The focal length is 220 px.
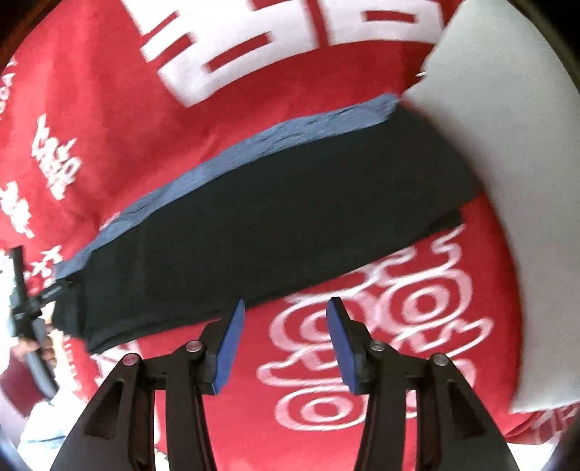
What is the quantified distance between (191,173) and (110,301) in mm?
234

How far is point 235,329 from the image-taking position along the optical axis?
10.3cm

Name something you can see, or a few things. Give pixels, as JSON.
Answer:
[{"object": "pale cushion", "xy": [508, 181]}]

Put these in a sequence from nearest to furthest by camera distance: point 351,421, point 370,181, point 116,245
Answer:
point 351,421 → point 370,181 → point 116,245

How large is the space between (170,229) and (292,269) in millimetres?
168

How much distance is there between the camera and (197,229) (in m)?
0.239

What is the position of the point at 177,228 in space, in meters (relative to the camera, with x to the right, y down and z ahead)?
(-0.131, -0.021, 0.250)

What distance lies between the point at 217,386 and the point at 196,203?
0.743ft

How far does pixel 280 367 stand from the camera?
0.165 meters

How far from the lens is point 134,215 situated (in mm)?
287

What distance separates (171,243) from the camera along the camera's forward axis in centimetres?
24.7

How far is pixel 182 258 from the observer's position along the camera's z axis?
0.235m

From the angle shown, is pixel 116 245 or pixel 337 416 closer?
pixel 337 416

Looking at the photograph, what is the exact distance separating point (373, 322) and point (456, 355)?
3.21 inches

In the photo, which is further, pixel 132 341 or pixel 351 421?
pixel 132 341

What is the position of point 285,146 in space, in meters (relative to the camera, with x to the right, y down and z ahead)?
(0.001, -0.107, 0.226)

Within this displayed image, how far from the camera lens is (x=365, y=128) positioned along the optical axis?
20.7 centimetres

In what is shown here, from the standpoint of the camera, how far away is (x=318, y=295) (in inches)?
6.94
